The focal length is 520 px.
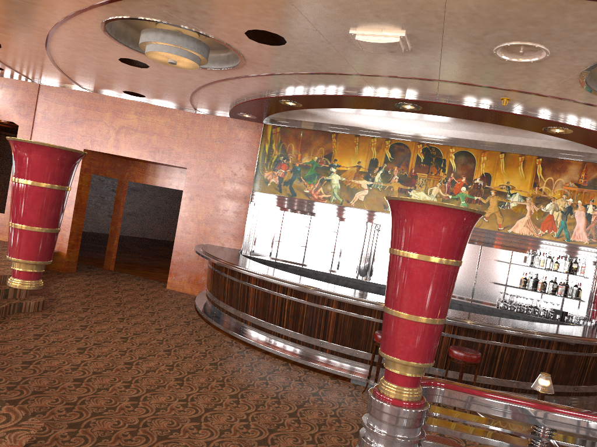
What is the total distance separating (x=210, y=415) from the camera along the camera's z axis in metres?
4.60

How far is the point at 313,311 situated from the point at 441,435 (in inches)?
86.6

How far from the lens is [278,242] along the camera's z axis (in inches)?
399

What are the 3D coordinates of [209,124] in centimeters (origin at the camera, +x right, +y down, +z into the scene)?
(-175, -210, 1017)

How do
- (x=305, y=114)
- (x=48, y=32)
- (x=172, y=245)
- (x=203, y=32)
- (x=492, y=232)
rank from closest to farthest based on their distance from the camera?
(x=203, y=32) < (x=48, y=32) < (x=492, y=232) < (x=305, y=114) < (x=172, y=245)

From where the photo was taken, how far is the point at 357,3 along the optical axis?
403 cm

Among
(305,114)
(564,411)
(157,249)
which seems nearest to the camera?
(564,411)

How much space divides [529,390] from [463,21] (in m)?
4.55

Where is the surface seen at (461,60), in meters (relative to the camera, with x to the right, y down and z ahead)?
(1.54, -1.61, 4.89)

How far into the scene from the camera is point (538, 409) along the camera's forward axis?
7.26 ft

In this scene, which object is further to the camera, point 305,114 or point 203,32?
point 305,114

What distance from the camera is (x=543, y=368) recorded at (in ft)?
20.8

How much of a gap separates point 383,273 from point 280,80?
4.25m

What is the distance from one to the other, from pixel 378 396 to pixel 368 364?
456 cm

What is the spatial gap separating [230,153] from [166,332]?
416cm

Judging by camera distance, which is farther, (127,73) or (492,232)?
(492,232)

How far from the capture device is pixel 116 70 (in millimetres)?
7904

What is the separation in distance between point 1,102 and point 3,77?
49 centimetres

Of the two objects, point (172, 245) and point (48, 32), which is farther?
point (172, 245)

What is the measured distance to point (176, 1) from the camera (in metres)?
4.67

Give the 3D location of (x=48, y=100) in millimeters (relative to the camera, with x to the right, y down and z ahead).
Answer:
(-4892, -2549, 10100)

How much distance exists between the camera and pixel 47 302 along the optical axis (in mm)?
7552

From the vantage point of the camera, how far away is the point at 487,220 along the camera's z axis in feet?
28.6
